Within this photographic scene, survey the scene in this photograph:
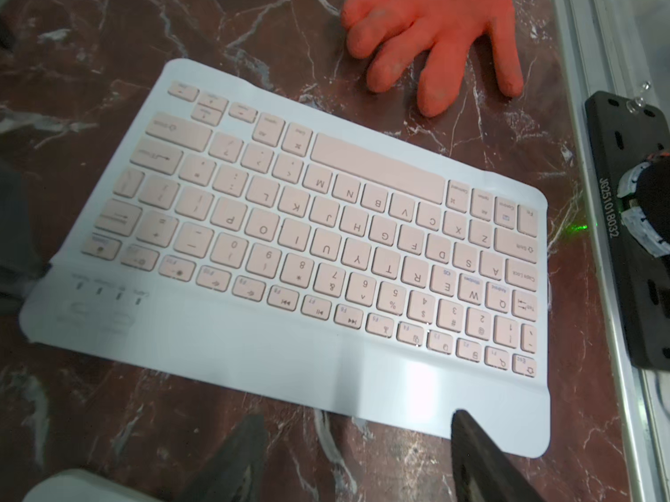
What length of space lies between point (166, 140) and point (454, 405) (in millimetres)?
195

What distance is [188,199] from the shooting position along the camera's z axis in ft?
0.511

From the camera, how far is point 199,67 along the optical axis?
18.3cm

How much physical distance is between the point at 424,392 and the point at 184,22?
0.810ft

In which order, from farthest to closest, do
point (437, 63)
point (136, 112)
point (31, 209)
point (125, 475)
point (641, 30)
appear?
point (641, 30) > point (437, 63) > point (136, 112) > point (31, 209) > point (125, 475)

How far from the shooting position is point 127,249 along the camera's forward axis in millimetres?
144

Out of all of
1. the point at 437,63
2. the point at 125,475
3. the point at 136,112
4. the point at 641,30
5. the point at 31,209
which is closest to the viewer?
the point at 125,475

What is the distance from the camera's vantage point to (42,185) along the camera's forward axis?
152 mm

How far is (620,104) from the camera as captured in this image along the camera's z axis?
227mm

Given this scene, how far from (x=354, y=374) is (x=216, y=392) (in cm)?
6.2

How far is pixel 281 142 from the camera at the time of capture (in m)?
0.176

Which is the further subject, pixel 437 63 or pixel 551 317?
pixel 437 63

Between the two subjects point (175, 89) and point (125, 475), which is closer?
point (125, 475)

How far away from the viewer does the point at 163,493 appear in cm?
12.3

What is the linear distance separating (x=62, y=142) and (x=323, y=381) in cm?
17.0

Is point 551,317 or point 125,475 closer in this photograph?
point 125,475

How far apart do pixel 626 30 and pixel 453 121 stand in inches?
9.30

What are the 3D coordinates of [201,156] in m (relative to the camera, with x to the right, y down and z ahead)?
(-0.069, -0.046, 0.164)

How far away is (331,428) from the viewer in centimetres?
13.7

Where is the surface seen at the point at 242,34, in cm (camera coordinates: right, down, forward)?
(-5.9, -13.1, 19.9)

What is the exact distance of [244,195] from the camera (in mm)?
162

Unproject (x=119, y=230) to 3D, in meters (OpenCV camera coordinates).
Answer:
(-0.099, -0.009, 0.146)

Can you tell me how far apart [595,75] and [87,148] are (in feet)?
1.233
